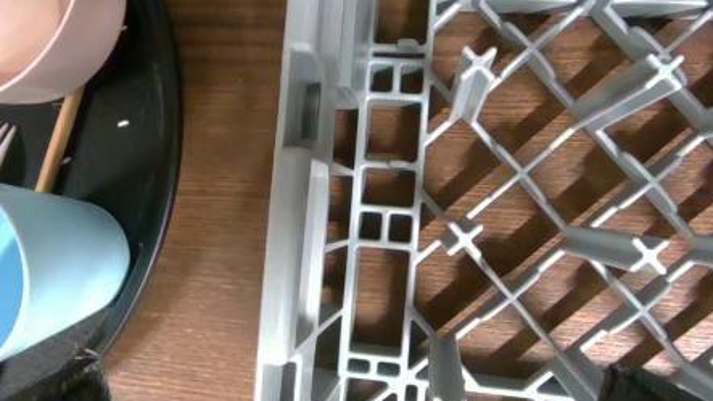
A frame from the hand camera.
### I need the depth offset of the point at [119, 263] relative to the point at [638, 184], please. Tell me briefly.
34 millimeters behind.

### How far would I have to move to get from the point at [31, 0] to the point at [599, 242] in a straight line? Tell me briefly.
Around 270 millimeters.

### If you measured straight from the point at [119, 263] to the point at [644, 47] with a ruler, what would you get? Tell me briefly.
Somewhere around 261 millimeters.

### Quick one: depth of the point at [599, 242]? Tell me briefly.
Roughly 183 millimeters.

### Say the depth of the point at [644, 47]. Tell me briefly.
It's about 221 millimeters away.

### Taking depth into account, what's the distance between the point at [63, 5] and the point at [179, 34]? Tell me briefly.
The distance is about 62 millimeters.

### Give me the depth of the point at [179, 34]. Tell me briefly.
Depth: 273 millimeters.

